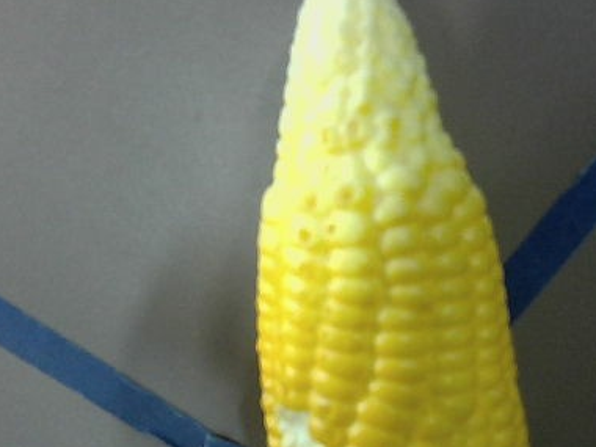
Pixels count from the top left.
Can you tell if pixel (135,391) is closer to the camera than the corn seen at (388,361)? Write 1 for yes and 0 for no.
0
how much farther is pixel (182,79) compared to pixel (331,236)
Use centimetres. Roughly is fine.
3 cm.
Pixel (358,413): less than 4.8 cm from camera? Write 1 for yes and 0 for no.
0
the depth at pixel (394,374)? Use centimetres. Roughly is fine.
11 cm.
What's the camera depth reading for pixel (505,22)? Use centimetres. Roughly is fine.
14 cm.
